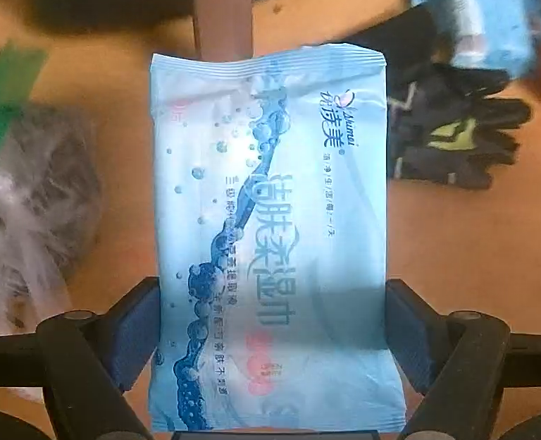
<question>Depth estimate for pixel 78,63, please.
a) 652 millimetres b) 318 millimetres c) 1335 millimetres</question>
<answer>b</answer>
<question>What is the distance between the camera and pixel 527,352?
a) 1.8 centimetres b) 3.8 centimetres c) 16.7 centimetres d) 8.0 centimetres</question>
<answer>d</answer>
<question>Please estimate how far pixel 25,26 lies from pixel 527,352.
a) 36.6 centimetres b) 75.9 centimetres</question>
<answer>a</answer>
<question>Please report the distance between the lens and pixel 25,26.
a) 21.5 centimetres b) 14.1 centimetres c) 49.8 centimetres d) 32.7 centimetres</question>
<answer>d</answer>
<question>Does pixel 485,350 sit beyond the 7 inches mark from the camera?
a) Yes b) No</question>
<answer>b</answer>
